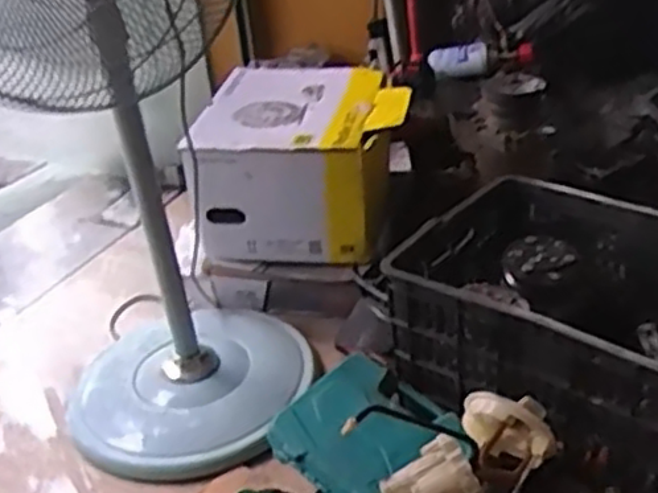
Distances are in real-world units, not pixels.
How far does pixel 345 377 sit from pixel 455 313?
0.185 metres

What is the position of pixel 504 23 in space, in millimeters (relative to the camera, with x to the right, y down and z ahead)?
(356, -453, 1637)

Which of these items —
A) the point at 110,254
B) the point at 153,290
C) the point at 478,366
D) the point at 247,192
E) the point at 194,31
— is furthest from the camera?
the point at 110,254

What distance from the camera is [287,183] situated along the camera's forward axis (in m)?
1.335

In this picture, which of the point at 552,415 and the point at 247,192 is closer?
the point at 552,415

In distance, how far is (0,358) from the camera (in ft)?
4.931

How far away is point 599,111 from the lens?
1.753 meters

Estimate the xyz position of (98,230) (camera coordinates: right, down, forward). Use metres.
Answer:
(-0.524, -0.036, 1.860)

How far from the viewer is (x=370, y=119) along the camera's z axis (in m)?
1.375

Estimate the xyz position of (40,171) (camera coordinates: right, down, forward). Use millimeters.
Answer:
(-853, -223, 2419)

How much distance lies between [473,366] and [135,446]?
51.2 centimetres

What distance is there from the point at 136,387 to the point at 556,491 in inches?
26.10

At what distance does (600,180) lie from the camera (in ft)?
5.442

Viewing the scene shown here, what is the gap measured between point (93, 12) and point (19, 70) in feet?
0.430

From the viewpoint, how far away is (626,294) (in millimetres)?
1231

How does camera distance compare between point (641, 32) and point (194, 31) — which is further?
point (641, 32)

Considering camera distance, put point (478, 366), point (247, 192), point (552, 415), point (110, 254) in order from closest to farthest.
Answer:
point (552, 415)
point (478, 366)
point (247, 192)
point (110, 254)

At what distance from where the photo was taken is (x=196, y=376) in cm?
128.9

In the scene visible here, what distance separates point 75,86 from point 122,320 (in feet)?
2.240

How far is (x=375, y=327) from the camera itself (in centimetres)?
130.2

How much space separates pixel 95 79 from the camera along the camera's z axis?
0.927 m

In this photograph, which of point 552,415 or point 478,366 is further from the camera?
point 478,366

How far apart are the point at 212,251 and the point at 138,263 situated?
33.1cm
